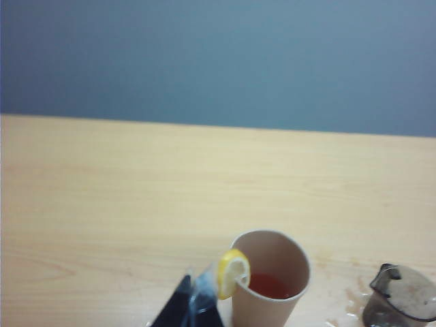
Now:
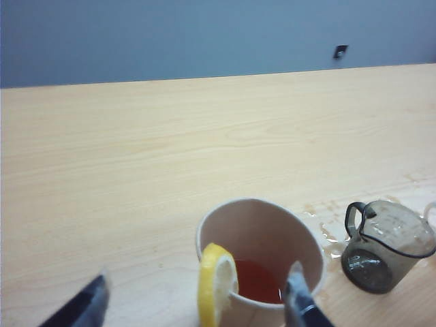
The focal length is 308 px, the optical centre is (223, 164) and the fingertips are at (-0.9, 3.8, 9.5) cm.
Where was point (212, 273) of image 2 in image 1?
[227, 264]
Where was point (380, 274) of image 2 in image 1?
out of view
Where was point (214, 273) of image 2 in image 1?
[228, 264]
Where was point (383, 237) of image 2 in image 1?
[397, 298]
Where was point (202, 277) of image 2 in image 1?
[221, 263]
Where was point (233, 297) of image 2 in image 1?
[238, 284]
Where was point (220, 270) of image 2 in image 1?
[233, 264]
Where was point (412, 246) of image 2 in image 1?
[417, 312]
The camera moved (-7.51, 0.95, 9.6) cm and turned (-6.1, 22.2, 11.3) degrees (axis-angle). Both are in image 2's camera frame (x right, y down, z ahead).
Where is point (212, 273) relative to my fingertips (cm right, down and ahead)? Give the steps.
Match in image 1: (227, 264)
Lens distortion: small
Without the rotation = (227, 264) rotated by (6.1, -22.2, -11.3) degrees = (122, 243)
Shift in x = 122 - 212 = -90 px
Pixels from centre = 122 - 223 = -101 px
Depth = (focal length * move right - pixels from centre * move ahead) / shift = (308 * (-7.51) - (-101) * 9.6) / (-90) = (-2313.08 - (-969.6)) / (-90) = -1343.48 / (-90) = 14.9 cm
Right of the camera = (x - centre x) * depth / focal length = (212 - 223) * 14.9 / 308 = -0.5 cm
Down from the camera = (y - centre y) * depth / focal length = (273 - 164) * 14.9 / 308 = 5.3 cm
Offset = (right, down, depth) - fingertips = (-0.5, 5.3, 14.9) - (-0.9, 3.8, 9.5) = (0.4, 1.5, 5.4) cm
Between the fingers? no
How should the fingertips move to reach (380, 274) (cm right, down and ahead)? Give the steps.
Match in image 1: out of view, so can't triangulate
Depth by eye: about 25.5 cm
Right of the camera: about 12.8 cm
Down from the camera: about 9.1 cm
Offset = (right, down, depth) - fingertips = (12.8, 9.1, 25.5) - (-0.9, 3.8, 9.5) = (13.7, 5.3, 16.0) cm
Between the fingers? no
